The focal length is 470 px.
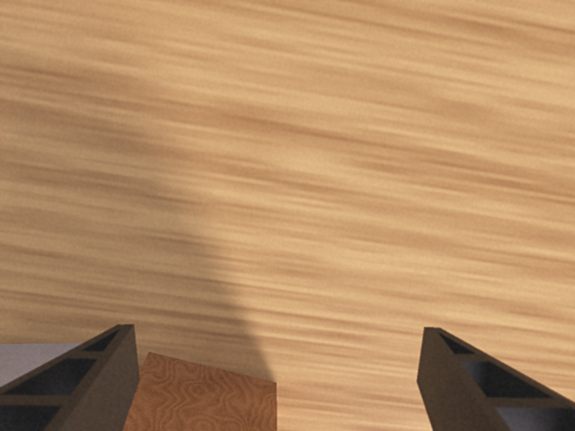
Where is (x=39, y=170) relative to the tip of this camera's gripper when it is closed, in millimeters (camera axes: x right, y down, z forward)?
(-98, -53, 69)

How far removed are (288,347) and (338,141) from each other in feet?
0.32

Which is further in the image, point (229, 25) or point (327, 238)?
point (327, 238)

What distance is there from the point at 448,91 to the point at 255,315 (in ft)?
0.41

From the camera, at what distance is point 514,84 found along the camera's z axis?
7.17 inches

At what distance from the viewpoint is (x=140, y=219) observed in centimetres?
19.4

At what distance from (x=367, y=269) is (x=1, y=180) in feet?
0.51

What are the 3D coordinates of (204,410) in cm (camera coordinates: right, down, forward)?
(-3.4, 7.9, 18.9)

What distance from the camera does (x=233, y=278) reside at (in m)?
0.20

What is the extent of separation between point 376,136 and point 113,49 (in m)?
0.11

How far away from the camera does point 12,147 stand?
0.602ft

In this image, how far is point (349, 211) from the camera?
196mm

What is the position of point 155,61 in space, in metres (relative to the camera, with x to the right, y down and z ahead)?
(-0.050, -0.058, 0.175)

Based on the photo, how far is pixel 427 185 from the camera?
19.3 cm

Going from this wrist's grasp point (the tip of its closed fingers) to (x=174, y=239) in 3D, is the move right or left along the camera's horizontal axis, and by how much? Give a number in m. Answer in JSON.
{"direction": "left", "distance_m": 0.046}

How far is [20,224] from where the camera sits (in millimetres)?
193

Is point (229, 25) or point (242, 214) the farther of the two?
point (242, 214)

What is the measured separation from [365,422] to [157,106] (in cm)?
17.6

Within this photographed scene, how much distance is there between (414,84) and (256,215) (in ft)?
0.27

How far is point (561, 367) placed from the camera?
0.732 feet

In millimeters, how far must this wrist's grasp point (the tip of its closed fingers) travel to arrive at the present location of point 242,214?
86

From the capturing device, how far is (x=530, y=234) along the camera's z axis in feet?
0.66

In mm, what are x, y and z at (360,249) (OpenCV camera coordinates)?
(32, 15, 201)
